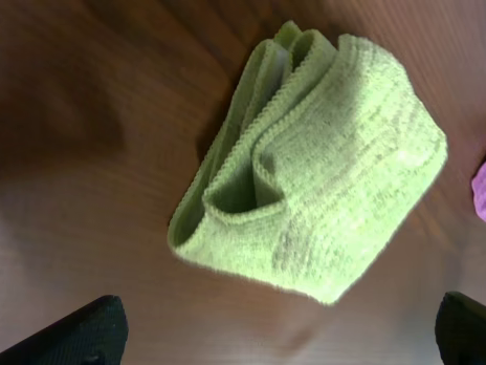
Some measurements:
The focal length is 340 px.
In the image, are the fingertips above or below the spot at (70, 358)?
above

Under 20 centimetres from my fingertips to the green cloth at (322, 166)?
yes

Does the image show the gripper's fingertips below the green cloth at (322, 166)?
yes

